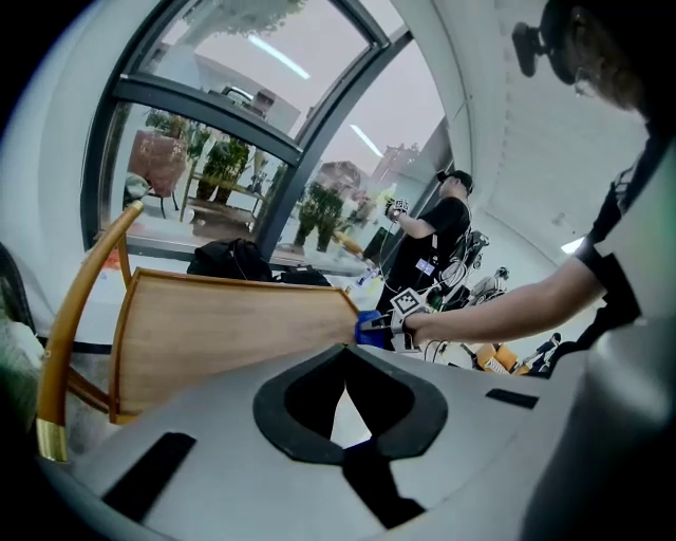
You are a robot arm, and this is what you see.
- Tell me whether the spot at pixel [369, 230] is closer to the camera than the spot at pixel [323, 160].
[A] Yes
[B] No
- [B]
- Tell me whether the spot at pixel [261, 317] is closer to the camera than the spot at pixel [239, 228].
[A] Yes
[B] No
- [A]
- Tell me whether the spot at pixel [381, 318] is closer to the camera than the spot at pixel [476, 224].
[A] Yes
[B] No
- [A]
- How far is the spot at pixel [261, 317] to the spot at pixel [216, 348]?
[A] 8 centimetres
[B] 13 centimetres
[C] 5 centimetres
- [B]
- camera to the spot at pixel [216, 348] distance pls
[A] 44 centimetres
[B] 23 centimetres
[C] 154 centimetres
[D] 82 centimetres
- [B]
- how far is the spot at pixel [476, 224] from the spot at pixel [369, 230] in real life
[A] 807 centimetres
[B] 476 centimetres
[C] 165 centimetres
[D] 281 centimetres
- [D]
